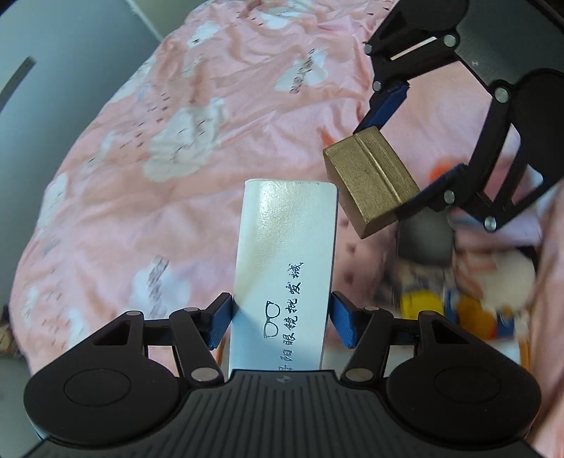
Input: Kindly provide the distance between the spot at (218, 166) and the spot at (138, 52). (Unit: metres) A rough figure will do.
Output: Taking depth into account, the spot at (218, 166) and the spot at (138, 52) are 1.75 metres apart.
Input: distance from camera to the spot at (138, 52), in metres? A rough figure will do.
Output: In this image, the depth of the spot at (138, 52) is roughly 1.33 metres.
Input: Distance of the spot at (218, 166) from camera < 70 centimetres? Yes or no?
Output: Yes
